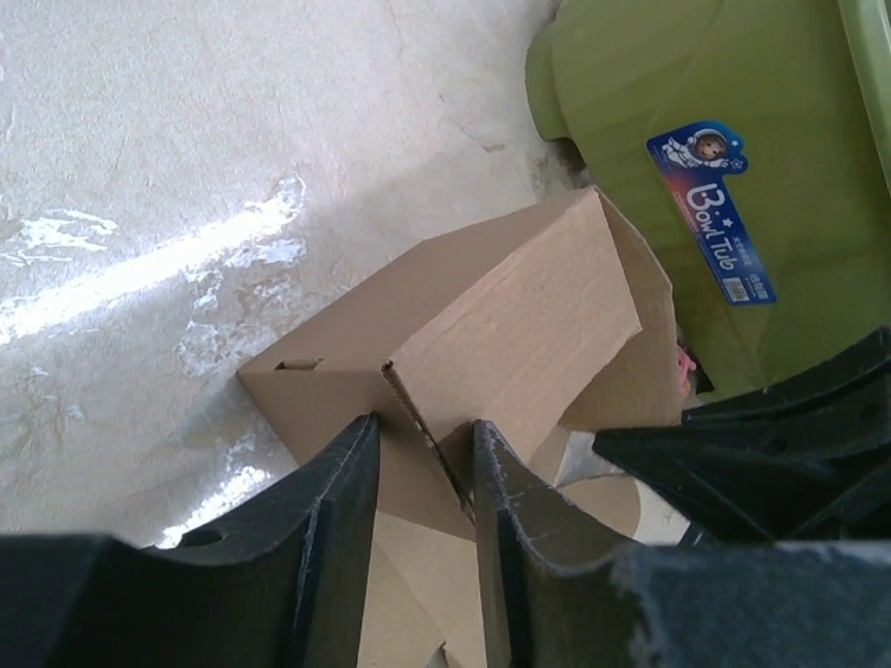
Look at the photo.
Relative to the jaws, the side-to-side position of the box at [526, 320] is 3 centimeters to the right.
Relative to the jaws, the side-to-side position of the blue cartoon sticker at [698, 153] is 13 centimeters to the right.
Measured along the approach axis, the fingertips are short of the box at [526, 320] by 3 centimeters.
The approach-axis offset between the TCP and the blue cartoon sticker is 17 centimeters.
